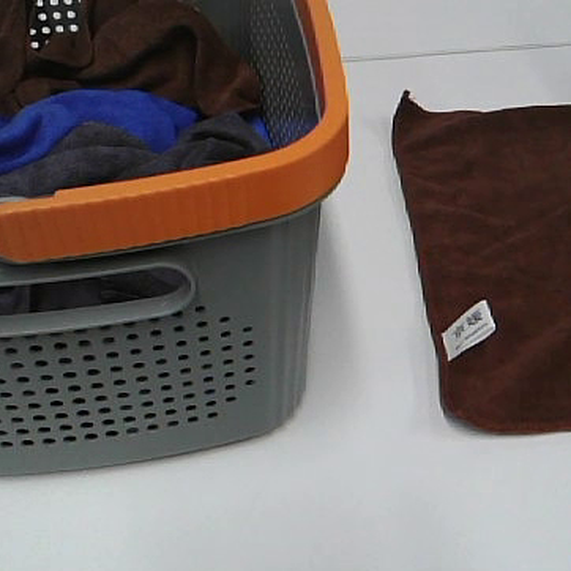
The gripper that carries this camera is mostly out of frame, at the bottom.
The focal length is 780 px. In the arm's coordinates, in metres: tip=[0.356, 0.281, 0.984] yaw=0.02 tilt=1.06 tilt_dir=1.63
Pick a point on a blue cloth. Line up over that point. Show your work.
Blue cloth: pixel (24, 133)
Where the gripper would land: below the image
Offset right in the image ≈ -0.161 m
Offset up in the image ≈ 0.335 m
Image right, in the arm's axes = (cos(yaw), sin(yaw)) = (cos(0.02), sin(0.02)) = (1.000, 0.020)
Image up, in the arm's axes = (-sin(yaw), cos(yaw)) = (-0.020, 1.000)
Move = offset right × image right + offset up × image up = -0.161 × (1.000, 0.020) + 0.335 × (-0.020, 1.000) = (-0.168, 0.332) m
Target = tip + move = (0.356, 0.281) + (-0.168, 0.332) = (0.188, 0.613) m
Distance to move = √((-0.168)² + 0.332²) = 0.372 m
Lined up to begin with (within 0.02 m)? 0.372 ≥ 0.02, so no
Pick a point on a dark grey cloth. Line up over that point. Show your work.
Dark grey cloth: pixel (103, 158)
Where the gripper would land: below the image
Offset right in the image ≈ -0.116 m
Offset up in the image ≈ 0.324 m
Image right, in the arm's axes = (cos(yaw), sin(yaw)) = (cos(0.02), sin(0.02)) = (1.000, 0.020)
Image up, in the arm's axes = (-sin(yaw), cos(yaw)) = (-0.020, 1.000)
Move = offset right × image right + offset up × image up = -0.116 × (1.000, 0.020) + 0.324 × (-0.020, 1.000) = (-0.122, 0.322) m
Target = tip + move = (0.356, 0.281) + (-0.122, 0.322) = (0.234, 0.603) m
Distance to move = √((-0.122)² + 0.322²) = 0.344 m
Lined up to begin with (within 0.02 m)? 0.344 ≥ 0.02, so no
